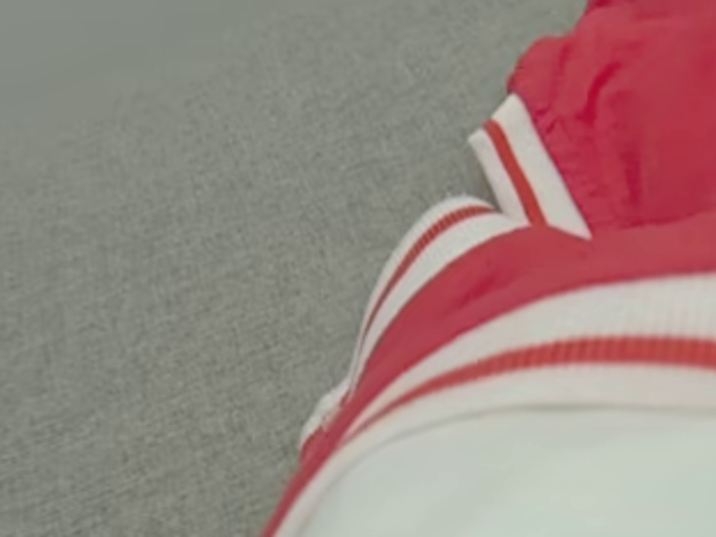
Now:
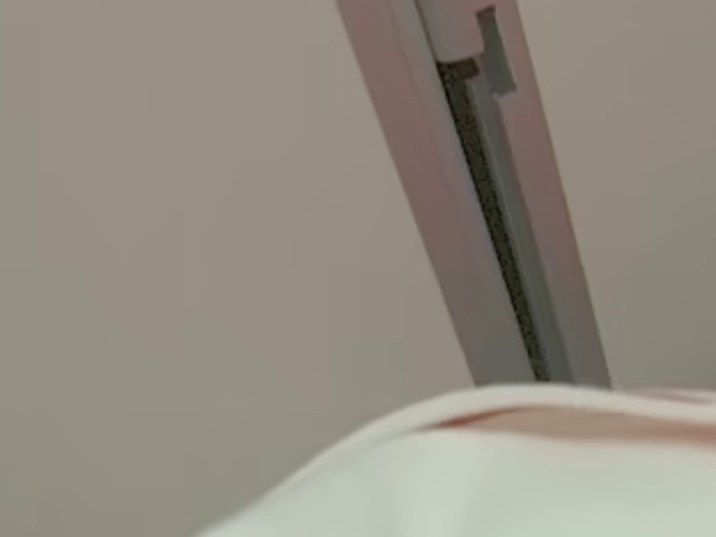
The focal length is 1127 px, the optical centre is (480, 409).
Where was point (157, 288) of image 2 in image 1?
out of view
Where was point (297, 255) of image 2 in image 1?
out of view
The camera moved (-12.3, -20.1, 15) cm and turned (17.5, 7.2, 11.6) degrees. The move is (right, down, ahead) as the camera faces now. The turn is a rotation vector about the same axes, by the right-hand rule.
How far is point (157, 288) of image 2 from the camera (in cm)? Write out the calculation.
Match in image 1: out of view, so can't triangulate
Depth by eye ≈ 41.0 cm
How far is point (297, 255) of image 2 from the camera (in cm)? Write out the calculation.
Match in image 1: out of view, so can't triangulate
Depth by eye ≈ 43.4 cm
